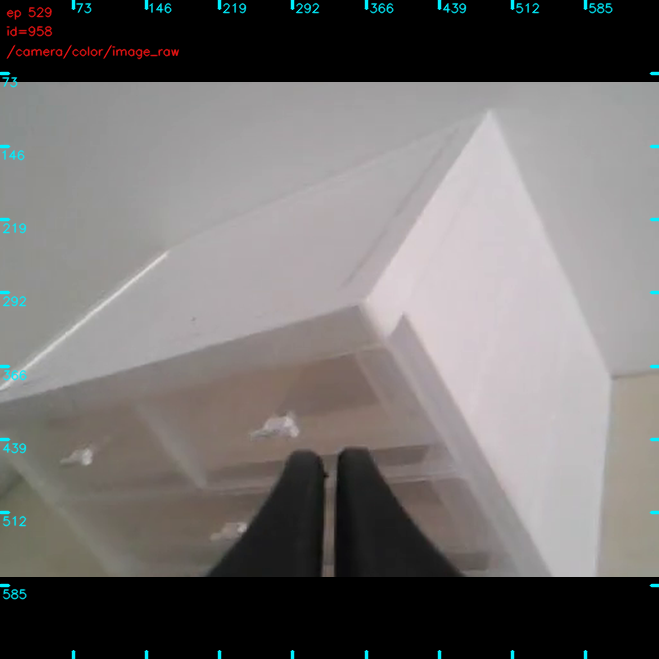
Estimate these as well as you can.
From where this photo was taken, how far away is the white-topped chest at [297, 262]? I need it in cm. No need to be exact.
34 cm
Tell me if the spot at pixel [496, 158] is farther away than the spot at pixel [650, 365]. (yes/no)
no
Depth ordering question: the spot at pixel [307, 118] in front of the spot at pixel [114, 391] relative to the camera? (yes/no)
no
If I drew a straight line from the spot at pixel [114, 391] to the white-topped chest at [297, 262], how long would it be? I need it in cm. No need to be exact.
13 cm
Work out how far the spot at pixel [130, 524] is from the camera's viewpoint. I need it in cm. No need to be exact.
46 cm
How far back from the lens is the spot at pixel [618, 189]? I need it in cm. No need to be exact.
42 cm
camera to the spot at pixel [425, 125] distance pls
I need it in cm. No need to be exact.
44 cm
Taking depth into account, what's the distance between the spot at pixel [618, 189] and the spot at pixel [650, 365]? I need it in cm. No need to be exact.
15 cm
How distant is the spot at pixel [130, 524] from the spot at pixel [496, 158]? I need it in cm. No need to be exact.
36 cm
